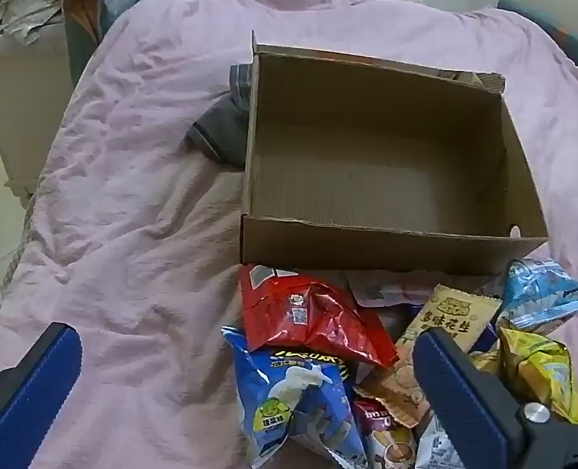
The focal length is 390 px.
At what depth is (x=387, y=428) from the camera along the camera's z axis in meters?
0.216

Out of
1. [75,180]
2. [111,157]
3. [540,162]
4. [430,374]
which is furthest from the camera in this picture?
[540,162]

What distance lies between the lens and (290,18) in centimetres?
93.5

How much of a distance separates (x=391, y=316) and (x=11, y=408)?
11.74 inches

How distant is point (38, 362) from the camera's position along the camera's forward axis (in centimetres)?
7.8

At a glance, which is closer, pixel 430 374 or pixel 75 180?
pixel 430 374

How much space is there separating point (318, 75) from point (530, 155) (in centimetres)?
41.0

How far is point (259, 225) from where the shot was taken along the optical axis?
28.4 cm

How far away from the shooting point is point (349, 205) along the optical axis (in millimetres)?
403

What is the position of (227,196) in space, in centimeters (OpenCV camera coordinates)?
(-6.5, -4.0, 41.0)

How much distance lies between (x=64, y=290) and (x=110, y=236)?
8.0 centimetres

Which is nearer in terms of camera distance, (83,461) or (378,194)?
(83,461)

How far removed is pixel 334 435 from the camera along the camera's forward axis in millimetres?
200

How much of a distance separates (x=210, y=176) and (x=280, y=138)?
9.0 centimetres

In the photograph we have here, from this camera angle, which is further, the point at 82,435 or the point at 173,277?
the point at 173,277

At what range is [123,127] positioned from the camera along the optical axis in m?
0.459

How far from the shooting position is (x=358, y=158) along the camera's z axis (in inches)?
17.07

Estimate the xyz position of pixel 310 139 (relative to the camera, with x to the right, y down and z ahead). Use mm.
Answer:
(26, -107, 436)

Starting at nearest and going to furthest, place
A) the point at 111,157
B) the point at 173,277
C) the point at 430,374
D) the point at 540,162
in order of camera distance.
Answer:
the point at 430,374
the point at 173,277
the point at 111,157
the point at 540,162

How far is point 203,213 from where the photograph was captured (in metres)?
0.386

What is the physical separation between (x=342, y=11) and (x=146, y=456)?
1.158 metres

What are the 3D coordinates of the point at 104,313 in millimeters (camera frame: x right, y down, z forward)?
(-144, 64, 280)

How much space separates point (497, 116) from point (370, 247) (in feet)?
0.767
